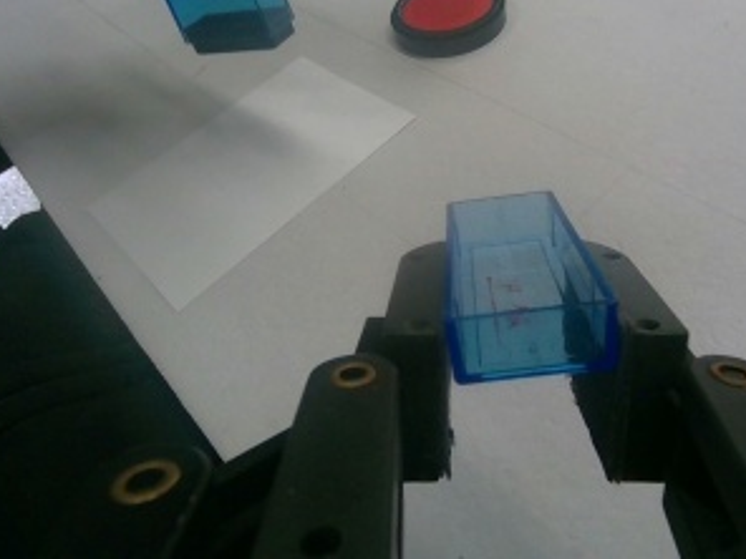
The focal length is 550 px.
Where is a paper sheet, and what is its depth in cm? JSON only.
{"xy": [248, 175], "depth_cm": 28.3}
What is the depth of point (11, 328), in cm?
24.8
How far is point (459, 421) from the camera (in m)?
0.19
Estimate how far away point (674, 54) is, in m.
0.28
